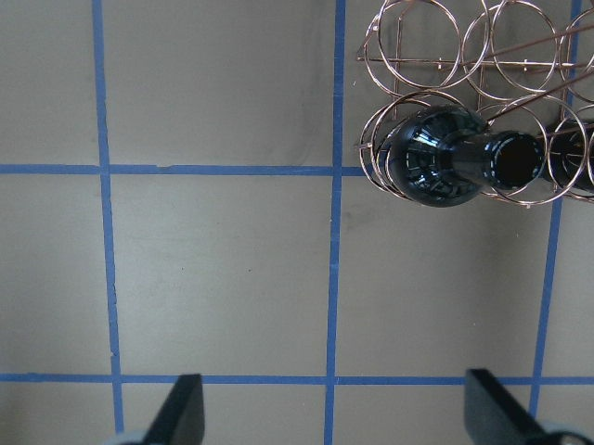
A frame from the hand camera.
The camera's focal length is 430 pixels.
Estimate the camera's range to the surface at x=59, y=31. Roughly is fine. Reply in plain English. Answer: In camera coordinates, the surface at x=59, y=31 has a depth of 43 centimetres.
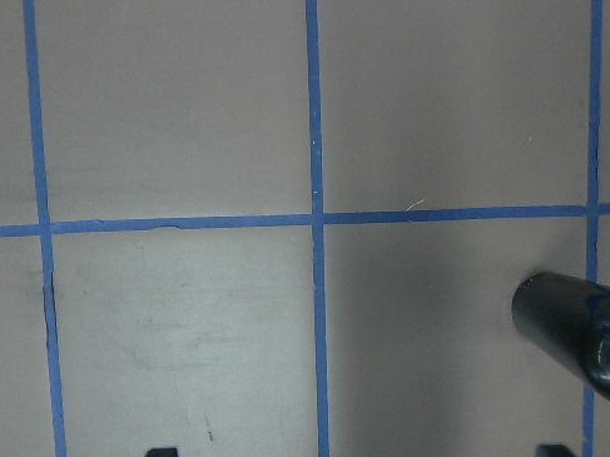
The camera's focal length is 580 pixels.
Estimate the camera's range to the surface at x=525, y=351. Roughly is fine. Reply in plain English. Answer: In camera coordinates, the surface at x=525, y=351 has a depth of 51 centimetres.
